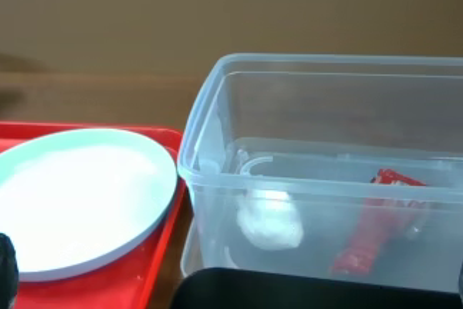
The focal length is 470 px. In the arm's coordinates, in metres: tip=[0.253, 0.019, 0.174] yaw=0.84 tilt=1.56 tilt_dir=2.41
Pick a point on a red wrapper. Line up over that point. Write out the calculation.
Red wrapper: pixel (383, 222)
Going straight down, the gripper lands: below the image
Gap right in the image ≈ 0.079 m
Gap up in the image ≈ 0.132 m
Image right, in the arm's axes = (cos(yaw), sin(yaw)) = (cos(0.84), sin(0.84)) = (0.667, 0.745)
Image up, in the arm's axes = (-sin(yaw), cos(yaw)) = (-0.745, 0.667)
Move = gap right · image right + gap up · image up = 0.079 · (0.667, 0.745) + 0.132 · (-0.745, 0.667) = (-0.046, 0.147) m
Target = tip + move = (0.253, 0.019) + (-0.046, 0.147) = (0.207, 0.166) m
Length of the move = √((-0.046)² + 0.147²) = 0.154 m
Already lined up (within 0.02 m)? 0.154 ≥ 0.02, so no
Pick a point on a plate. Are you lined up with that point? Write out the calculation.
Plate: pixel (73, 193)
Going straight down, the gripper lands: below the image
Gap right in the image ≈ -0.147 m
Gap up in the image ≈ 0.251 m
Image right, in the arm's axes = (cos(yaw), sin(yaw)) = (cos(0.84), sin(0.84)) = (0.667, 0.745)
Image up, in the arm's axes = (-sin(yaw), cos(yaw)) = (-0.745, 0.667)
Move = gap right · image right + gap up · image up = -0.147 · (0.667, 0.745) + 0.251 · (-0.745, 0.667) = (-0.285, 0.058) m
Target = tip + move = (0.253, 0.019) + (-0.285, 0.058) = (-0.032, 0.077) m
Length of the move = √((-0.285)² + 0.058²) = 0.291 m
Lined up (within 0.02 m)? 0.291 ≥ 0.02, so no
